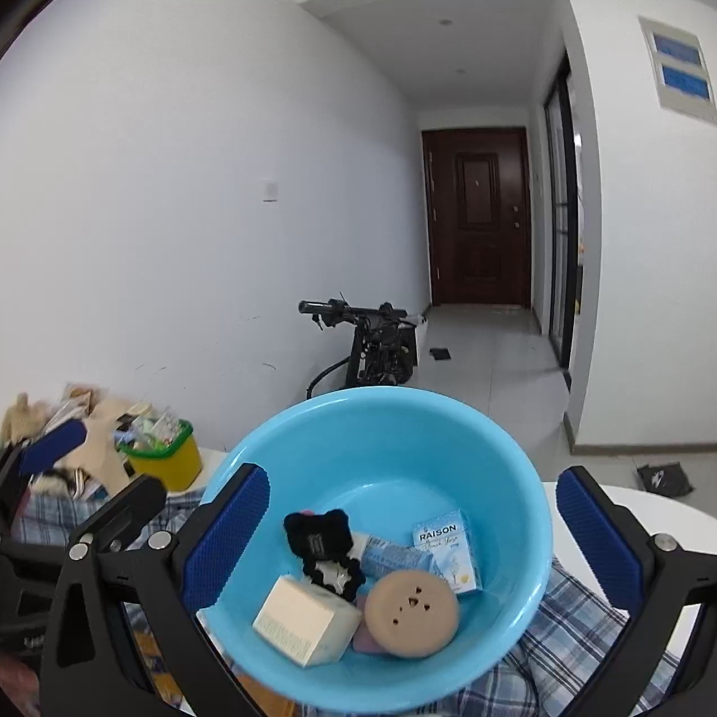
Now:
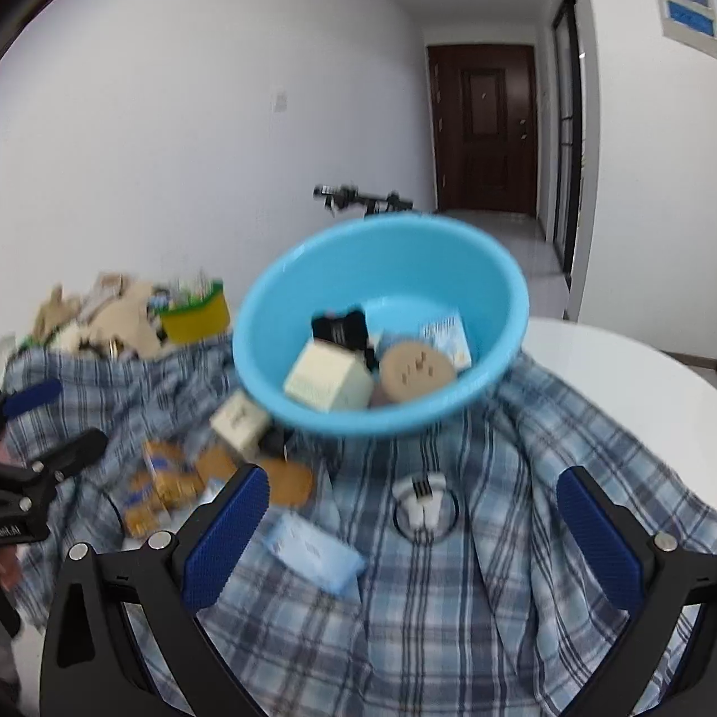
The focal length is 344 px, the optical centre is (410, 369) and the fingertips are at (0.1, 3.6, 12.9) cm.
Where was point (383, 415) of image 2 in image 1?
[369, 691]
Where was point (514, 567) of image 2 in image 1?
out of view
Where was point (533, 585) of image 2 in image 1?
out of view
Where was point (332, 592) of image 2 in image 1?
out of view
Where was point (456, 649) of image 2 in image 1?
out of view
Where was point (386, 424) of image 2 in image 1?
[372, 705]
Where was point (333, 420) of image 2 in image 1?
[311, 694]
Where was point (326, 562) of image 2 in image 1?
out of view
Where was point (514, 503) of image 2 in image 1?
out of view
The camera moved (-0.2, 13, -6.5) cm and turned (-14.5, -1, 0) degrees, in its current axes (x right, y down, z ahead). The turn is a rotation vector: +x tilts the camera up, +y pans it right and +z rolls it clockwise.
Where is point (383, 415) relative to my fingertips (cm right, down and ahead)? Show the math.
Match in image 1: (369, 691)
Lens distortion: too large to triangulate
Depth by eye ≈ 25.0 cm
Right of the camera = (x − centre x) × depth ÷ focal length = (383 − 410) × 25.0 ÷ 344 = -2.0 cm
Down from the camera = (y − centre y) × depth ÷ focal length = (415 − 369) × 25.0 ÷ 344 = 3.3 cm
Offset = (right, down, depth) − fingertips = (-2.0, 3.3, 25.0) − (0.1, 3.6, 12.9) = (-2.1, -0.3, 12.1) cm
Between the fingers? no
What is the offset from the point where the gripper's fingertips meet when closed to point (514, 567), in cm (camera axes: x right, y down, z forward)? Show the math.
Match in image 1: out of view, so can't triangulate
Depth by eye ≈ 22.4 cm
Right of the camera ≈ 8.0 cm
Down from the camera ≈ 15.4 cm
Offset = (right, down, depth) − fingertips = (8.0, 15.4, 22.4) − (0.1, 3.6, 12.9) = (7.9, 11.8, 9.5) cm
Between the fingers? no
